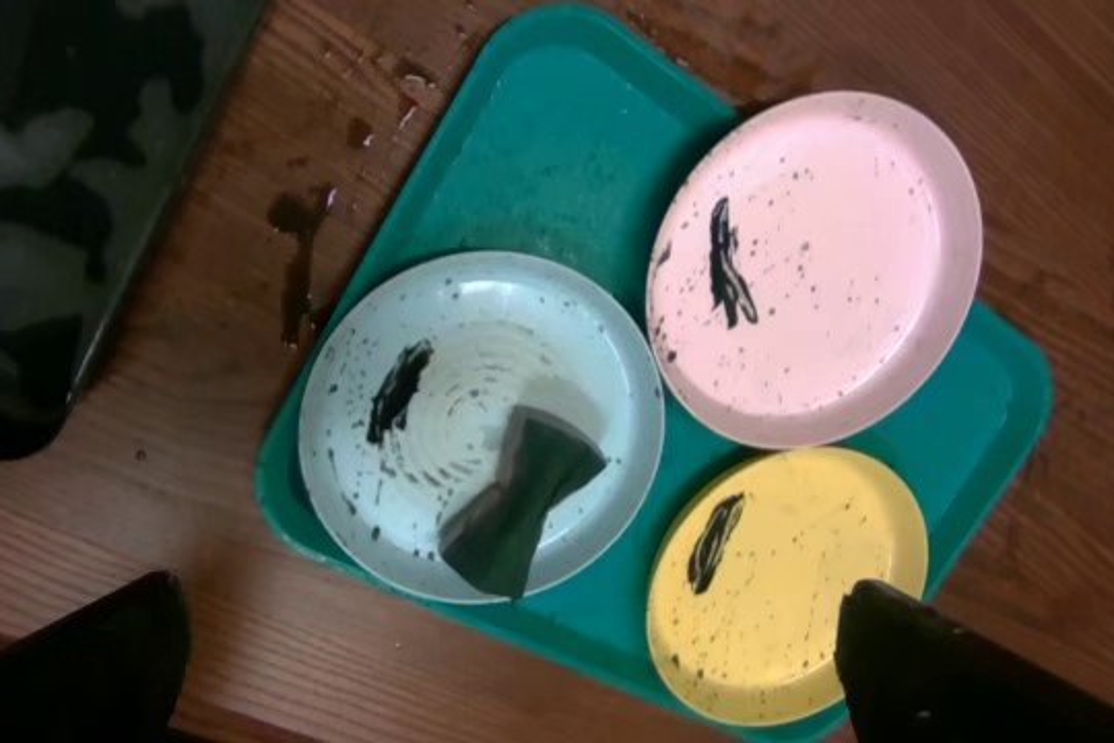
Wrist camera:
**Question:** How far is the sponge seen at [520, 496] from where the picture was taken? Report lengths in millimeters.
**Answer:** The sponge seen at [520, 496] sits about 339 millimeters away.

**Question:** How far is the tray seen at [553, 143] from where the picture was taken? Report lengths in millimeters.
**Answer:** The tray seen at [553, 143] sits about 331 millimeters away.

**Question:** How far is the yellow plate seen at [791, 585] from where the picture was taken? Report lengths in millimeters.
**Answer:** The yellow plate seen at [791, 585] sits about 420 millimeters away.

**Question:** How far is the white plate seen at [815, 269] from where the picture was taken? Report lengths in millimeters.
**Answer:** The white plate seen at [815, 269] sits about 361 millimeters away.

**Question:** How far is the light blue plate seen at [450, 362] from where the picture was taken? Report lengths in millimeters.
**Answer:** The light blue plate seen at [450, 362] sits about 343 millimeters away.

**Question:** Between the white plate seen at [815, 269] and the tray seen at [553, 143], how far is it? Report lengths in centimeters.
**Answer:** That's roughly 15.7 centimeters.

